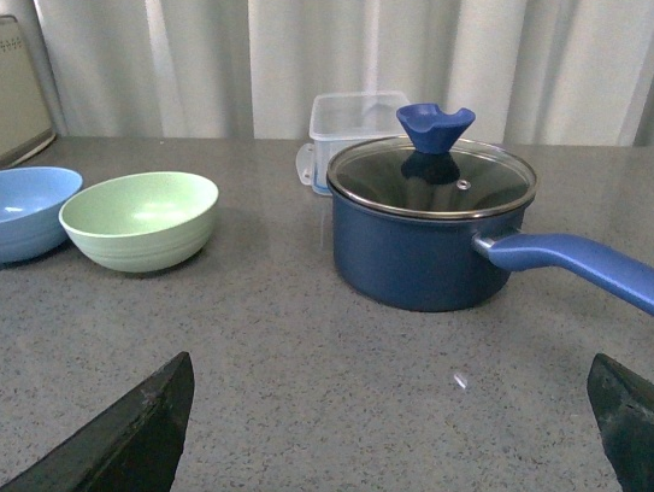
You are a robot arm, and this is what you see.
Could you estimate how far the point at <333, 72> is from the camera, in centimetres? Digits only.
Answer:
73.5
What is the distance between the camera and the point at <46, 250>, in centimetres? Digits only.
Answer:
45.7
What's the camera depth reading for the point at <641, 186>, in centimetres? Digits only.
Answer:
59.9
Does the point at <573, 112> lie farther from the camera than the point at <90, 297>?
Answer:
yes
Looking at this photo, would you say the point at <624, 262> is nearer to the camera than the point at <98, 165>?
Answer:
yes
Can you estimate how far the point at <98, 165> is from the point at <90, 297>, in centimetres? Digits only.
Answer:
34.0
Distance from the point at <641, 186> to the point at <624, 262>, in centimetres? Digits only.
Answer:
42.2
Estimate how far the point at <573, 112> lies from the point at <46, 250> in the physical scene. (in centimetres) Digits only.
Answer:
72.8
